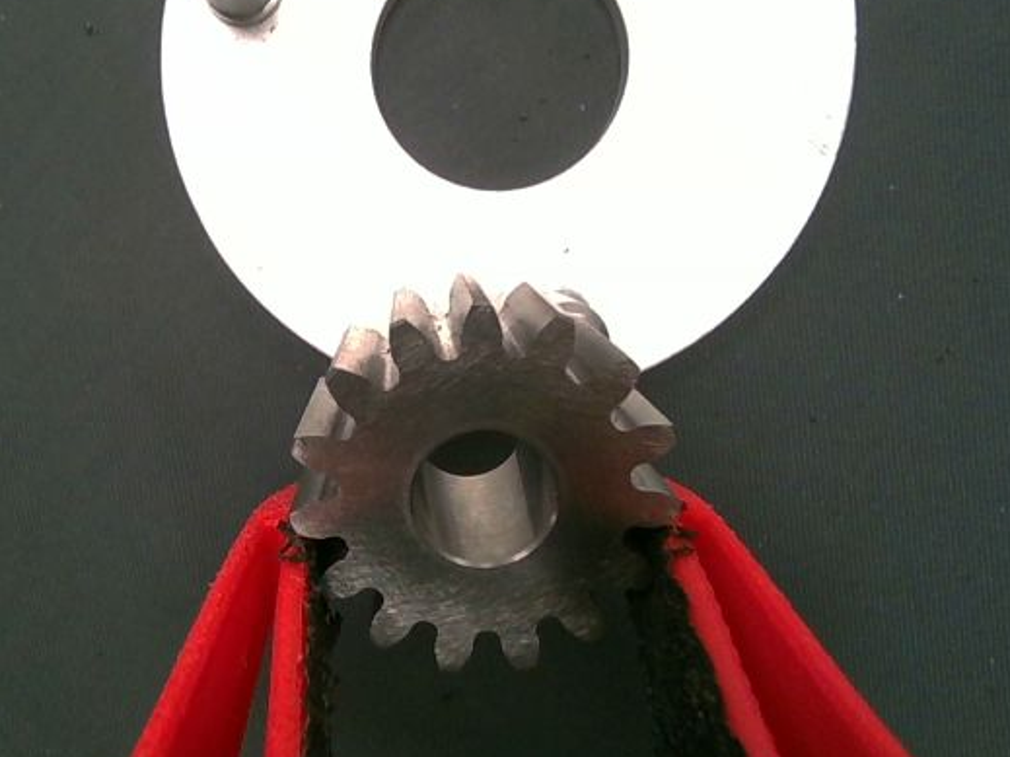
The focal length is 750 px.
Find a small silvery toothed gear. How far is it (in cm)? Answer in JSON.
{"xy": [483, 489], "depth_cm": 9.3}
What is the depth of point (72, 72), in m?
0.16
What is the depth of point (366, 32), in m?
0.15
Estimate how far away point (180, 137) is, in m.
0.15
